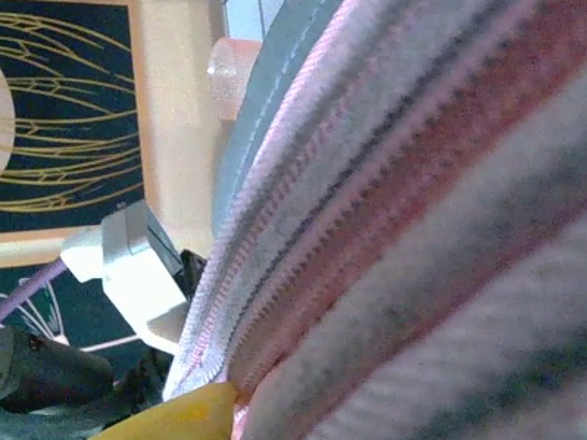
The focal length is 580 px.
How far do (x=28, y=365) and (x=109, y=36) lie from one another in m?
0.618

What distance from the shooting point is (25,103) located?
72.3 cm

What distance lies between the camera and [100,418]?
28.8 cm

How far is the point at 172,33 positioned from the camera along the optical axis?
823mm

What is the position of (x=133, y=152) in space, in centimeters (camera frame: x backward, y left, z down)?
(-78.5, 22.2, -9.4)

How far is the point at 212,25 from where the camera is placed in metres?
0.845

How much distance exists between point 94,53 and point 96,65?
0.017 m

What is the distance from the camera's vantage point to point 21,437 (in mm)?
267

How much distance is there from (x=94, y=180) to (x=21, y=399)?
53.3cm

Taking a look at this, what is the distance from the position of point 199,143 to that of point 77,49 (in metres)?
0.210

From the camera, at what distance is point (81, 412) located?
0.284 meters

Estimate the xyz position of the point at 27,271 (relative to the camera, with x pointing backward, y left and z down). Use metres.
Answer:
(-0.712, 0.339, 0.066)

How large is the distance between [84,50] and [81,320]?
1.187ft

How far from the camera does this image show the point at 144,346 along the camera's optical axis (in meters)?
0.775

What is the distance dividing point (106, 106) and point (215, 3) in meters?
0.232

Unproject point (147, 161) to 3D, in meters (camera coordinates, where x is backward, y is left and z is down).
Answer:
(-0.794, 0.204, -0.082)

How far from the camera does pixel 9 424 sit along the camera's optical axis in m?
0.263

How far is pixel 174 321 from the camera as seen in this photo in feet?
0.899
